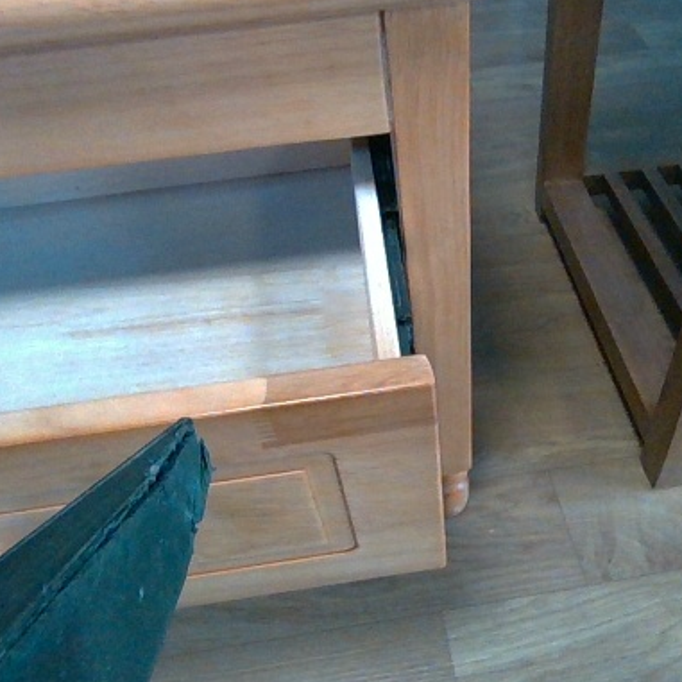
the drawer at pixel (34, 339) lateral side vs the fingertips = left
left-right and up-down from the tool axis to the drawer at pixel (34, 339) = 9.1 in left, 6.4 in down
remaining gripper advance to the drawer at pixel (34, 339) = 10.0 in
